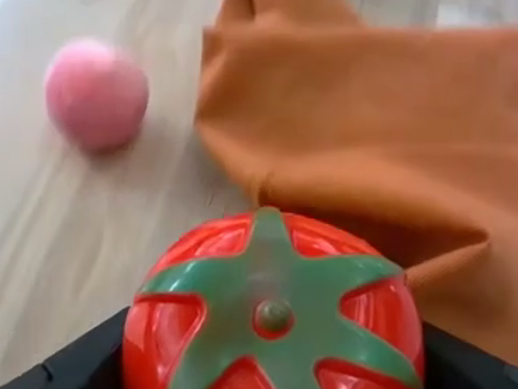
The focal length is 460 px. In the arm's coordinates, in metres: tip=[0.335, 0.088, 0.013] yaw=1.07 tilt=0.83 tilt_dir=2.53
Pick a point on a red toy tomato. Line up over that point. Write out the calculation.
Red toy tomato: at (269, 351)
Spot straight below the gripper: (268, 330)
Offset right in the picture ~ -0.008 m
Offset up in the picture ~ -0.015 m
Picture right, in the arm's axes = (cos(yaw), sin(yaw)) = (cos(1.07), sin(1.07)) = (0.480, 0.877)
Picture up, in the arm's axes = (-sin(yaw), cos(yaw)) = (-0.877, 0.480)
Move = offset right * picture right + offset up * picture up = -0.008 * (0.480, 0.877) + (-0.015) * (-0.877, 0.480) = (0.009, -0.014) m
Target = tip + move = (0.335, 0.088) + (0.009, -0.014) = (0.344, 0.074) m
Distance to move = sqrt(0.009**2 + (-0.014)**2) = 0.017 m
Lined up to begin with (within 0.02 m)? 0.017 < 0.02, so yes
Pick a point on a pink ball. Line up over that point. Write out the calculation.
Pink ball: at (99, 95)
Spot straight below the gripper: (268, 330)
Offset right in the picture ~ -0.049 m
Offset up in the picture ~ 0.073 m
Picture right, in the arm's axes = (cos(yaw), sin(yaw)) = (cos(1.07), sin(1.07)) = (0.480, 0.877)
Picture up, in the arm's axes = (-sin(yaw), cos(yaw)) = (-0.877, 0.480)
Move = offset right * picture right + offset up * picture up = -0.049 * (0.480, 0.877) + 0.073 * (-0.877, 0.480) = (-0.088, -0.008) m
Target = tip + move = (0.335, 0.088) + (-0.088, -0.008) = (0.247, 0.080) m
Distance to move = sqrt((-0.088)**2 + (-0.008)**2) = 0.088 m
Lined up to begin with (within 0.02 m)? 0.088 >= 0.02, so no
